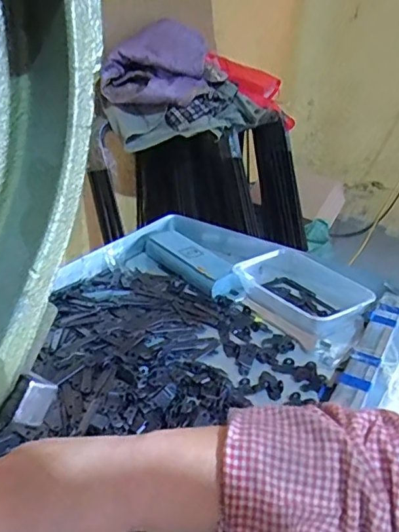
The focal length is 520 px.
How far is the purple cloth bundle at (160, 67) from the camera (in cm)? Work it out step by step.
Edges: (102, 67), (204, 67)
Actual size ~ 29.0 cm
Apparent size = 204 - 102 = 102 px
Distance = focal length * actual size / apparent size = 520 * 29.0 / 102 = 147.8 cm
